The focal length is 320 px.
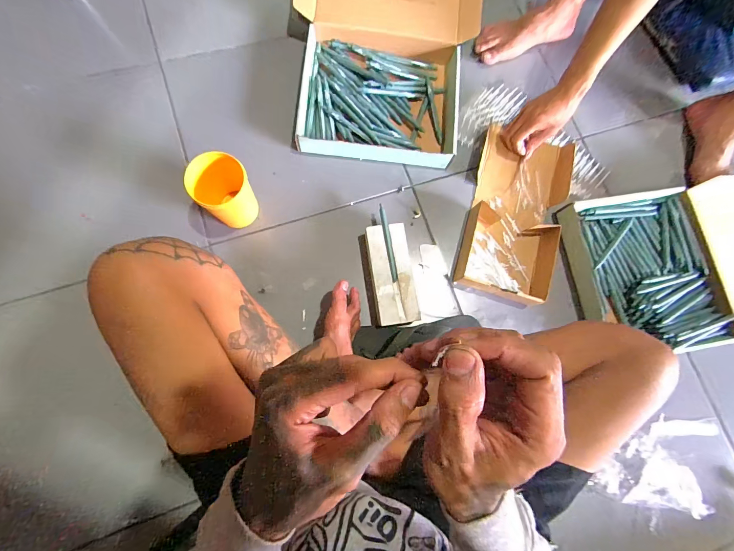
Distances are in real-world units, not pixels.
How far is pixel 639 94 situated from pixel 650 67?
0.189ft

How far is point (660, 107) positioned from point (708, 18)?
166 millimetres

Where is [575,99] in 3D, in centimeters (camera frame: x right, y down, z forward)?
(37.3, -31.4, 57.4)

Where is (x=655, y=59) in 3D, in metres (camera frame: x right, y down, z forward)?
(0.680, -0.508, 0.756)

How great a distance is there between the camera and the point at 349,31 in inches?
25.49

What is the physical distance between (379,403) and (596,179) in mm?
722

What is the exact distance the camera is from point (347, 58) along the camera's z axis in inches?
25.54

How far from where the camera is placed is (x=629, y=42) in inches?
30.81

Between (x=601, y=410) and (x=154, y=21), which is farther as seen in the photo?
(x=154, y=21)

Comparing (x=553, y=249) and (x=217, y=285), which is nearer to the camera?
(x=217, y=285)

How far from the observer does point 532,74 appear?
0.690 m

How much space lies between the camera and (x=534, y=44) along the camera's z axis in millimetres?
666

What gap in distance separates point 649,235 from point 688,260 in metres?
0.076

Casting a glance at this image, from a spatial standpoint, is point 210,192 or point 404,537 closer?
point 404,537

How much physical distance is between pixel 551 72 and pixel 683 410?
0.747 metres

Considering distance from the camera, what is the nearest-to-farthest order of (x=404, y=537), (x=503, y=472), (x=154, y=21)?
(x=503, y=472) < (x=404, y=537) < (x=154, y=21)

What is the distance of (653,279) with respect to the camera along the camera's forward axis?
1.971ft

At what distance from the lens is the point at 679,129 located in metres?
0.720

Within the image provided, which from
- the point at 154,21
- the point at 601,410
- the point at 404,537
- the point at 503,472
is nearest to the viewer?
the point at 503,472

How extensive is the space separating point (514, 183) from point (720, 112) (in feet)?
1.474

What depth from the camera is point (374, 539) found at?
1.023ft

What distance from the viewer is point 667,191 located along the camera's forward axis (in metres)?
0.627

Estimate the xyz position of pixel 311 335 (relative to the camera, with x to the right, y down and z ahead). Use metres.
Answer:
(-0.097, 0.105, 0.567)
